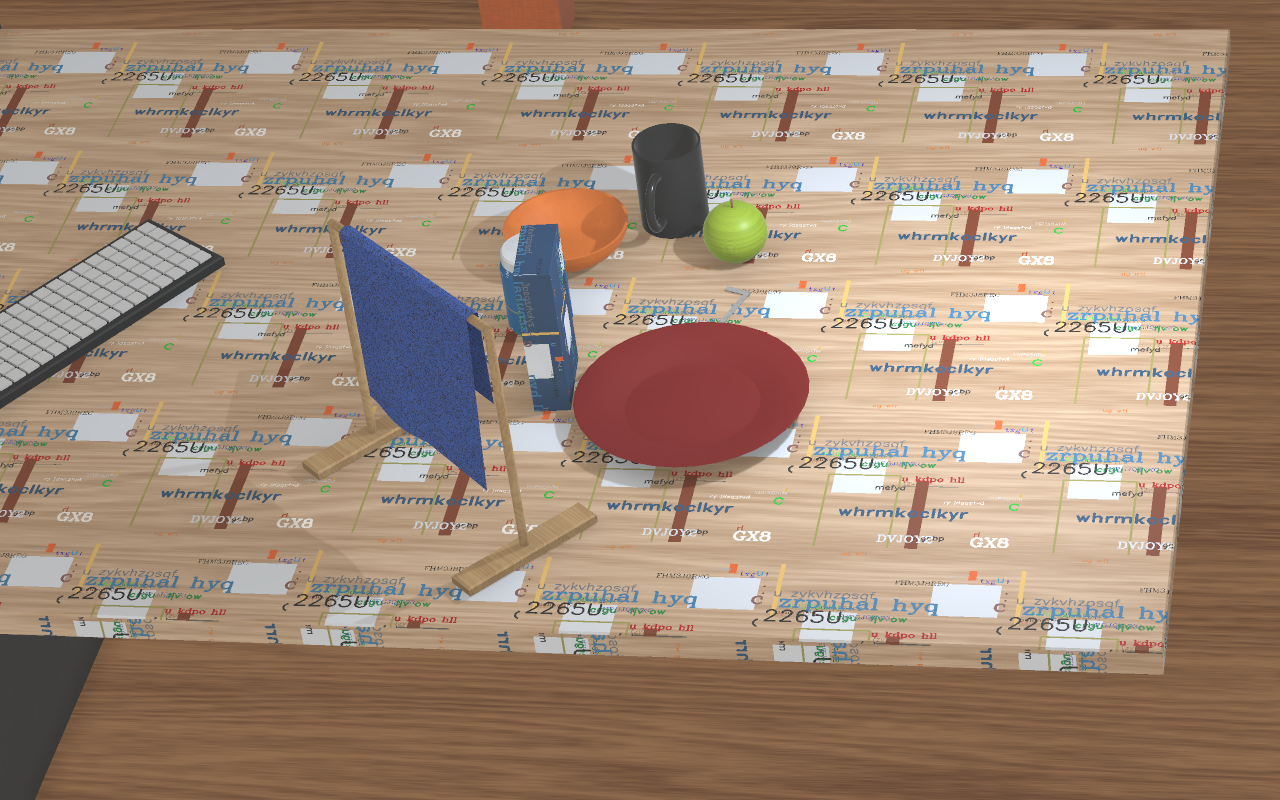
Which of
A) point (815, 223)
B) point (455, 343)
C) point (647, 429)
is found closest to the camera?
point (455, 343)

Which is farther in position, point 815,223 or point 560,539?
point 815,223

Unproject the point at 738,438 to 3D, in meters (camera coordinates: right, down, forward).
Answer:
(0.100, 0.039, 3.905)

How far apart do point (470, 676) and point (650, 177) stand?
42.21 inches

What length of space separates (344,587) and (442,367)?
24.8 cm

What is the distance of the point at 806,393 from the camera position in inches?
154.84

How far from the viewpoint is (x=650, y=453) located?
389.5 centimetres

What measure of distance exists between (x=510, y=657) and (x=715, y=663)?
0.274 meters

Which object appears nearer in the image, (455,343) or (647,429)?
(455,343)

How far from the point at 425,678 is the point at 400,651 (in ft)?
0.225

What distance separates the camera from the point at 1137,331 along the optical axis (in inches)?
156.92

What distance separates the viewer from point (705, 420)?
3.942 metres

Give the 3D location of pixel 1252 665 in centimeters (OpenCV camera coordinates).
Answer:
(77.7, 33.7, 485.9)

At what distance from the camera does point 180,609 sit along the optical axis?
3801mm

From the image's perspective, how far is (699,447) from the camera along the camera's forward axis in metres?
3.905

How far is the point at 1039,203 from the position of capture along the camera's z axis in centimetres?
418.9

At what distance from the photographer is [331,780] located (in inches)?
192.20
